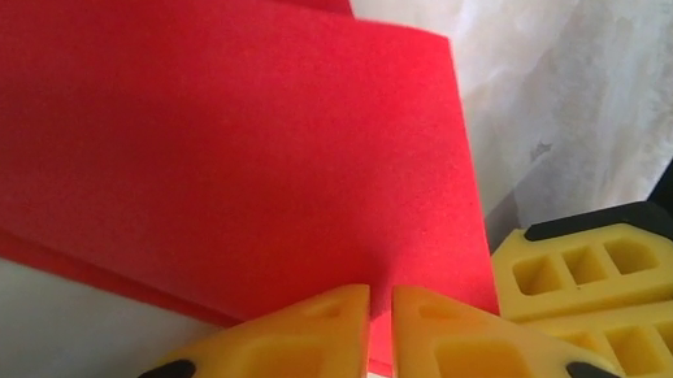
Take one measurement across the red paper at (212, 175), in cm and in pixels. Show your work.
Actual size: about 4.5 cm
Edge pixels: (176, 308), (261, 0)
Size in pixels = sqrt((261 - 176)^2 + (308 - 0)^2) = 320 px
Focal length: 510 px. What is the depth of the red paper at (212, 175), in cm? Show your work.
Depth = focal length * actual size / size in pixels = 510 * 4.5 / 320 = 7.2 cm
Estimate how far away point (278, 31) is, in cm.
7.0
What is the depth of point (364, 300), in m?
0.083
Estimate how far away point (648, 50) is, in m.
0.221
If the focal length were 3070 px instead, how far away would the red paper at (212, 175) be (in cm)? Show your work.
Depth = focal length * actual size / size in pixels = 3070 * 4.5 / 320 = 43.2 cm
